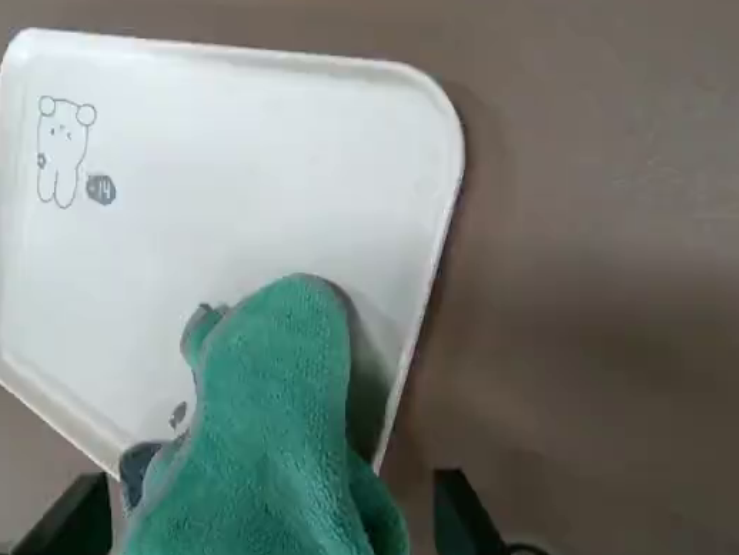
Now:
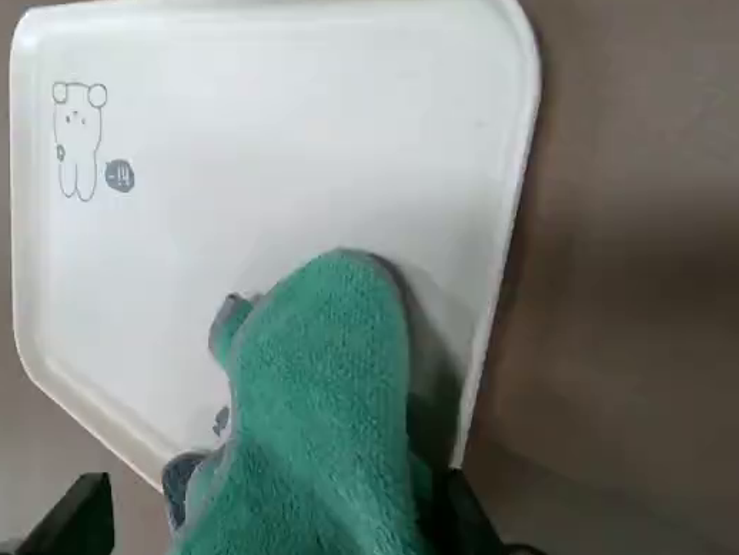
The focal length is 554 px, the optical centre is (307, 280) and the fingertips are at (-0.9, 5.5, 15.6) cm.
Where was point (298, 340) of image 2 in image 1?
[262, 345]
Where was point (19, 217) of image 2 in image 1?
out of view
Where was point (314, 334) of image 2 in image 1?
[275, 341]
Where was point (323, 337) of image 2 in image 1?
[283, 343]
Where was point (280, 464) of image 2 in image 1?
[237, 446]
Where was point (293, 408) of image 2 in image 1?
[254, 399]
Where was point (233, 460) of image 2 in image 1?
[193, 444]
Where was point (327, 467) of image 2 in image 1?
[279, 445]
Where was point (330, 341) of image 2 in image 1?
[289, 347]
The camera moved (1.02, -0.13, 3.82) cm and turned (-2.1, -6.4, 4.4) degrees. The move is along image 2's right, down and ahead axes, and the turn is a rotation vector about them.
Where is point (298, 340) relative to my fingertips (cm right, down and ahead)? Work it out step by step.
Match in image 1: (262, 345)
Lens distortion: small
Without the rotation = (262, 345) rotated by (2.1, 6.4, -4.4) degrees = (328, 325)
Parallax in x = 328 - 298 = 30 px
Pixels from centre = 328 - 307 = 21 px
Depth = (focal length * move right - pixels from centre * move ahead) / parallax = (554 * 1.02 - 21 * 3.82) / 30 = (565.08 - 80.22) / 30 = 484.86 / 30 = 16.2 cm
Right of the camera = (x - centre x) * depth / focal length = (298 - 307) * 16.2 / 554 = -0.3 cm
Down from the camera = (y - centre y) * depth / focal length = (340 - 280) * 16.2 / 554 = 1.8 cm
Offset = (right, down, depth) - fingertips = (-0.3, 1.8, 16.2) - (-0.9, 5.5, 15.6) = (0.6, -3.7, 0.6) cm
Would closing now pinch that exact spot? no
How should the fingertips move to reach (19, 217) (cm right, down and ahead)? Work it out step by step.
Match in image 1: out of view, so can't triangulate
Depth: about 34.0 cm
Right of the camera = (x - centre x) * depth / focal length = (19 - 307) * 34.0 / 554 = -17.7 cm
Down from the camera = (y - centre y) * depth / focal length = (217 - 280) * 34.0 / 554 = -3.9 cm
Offset = (right, down, depth) - fingertips = (-17.7, -3.9, 34.0) - (-0.9, 5.5, 15.6) = (-16.8, -9.4, 18.4) cm
Would closing now pinch that exact spot? no
